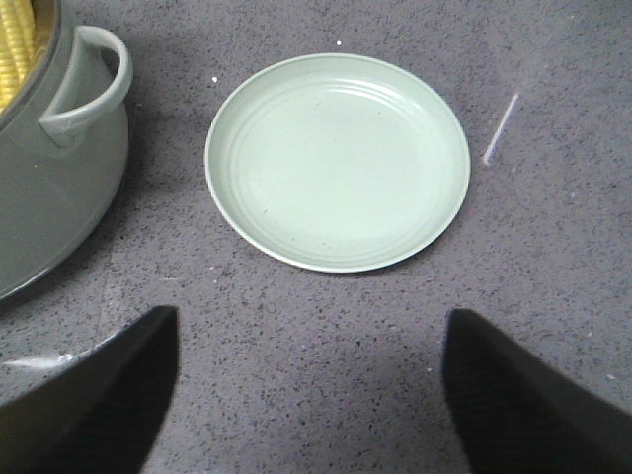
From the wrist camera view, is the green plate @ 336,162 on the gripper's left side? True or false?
false

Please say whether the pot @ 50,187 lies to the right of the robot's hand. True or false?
false

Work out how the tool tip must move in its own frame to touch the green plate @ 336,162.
right 1.9 cm, down 2.6 cm, forward 28.2 cm

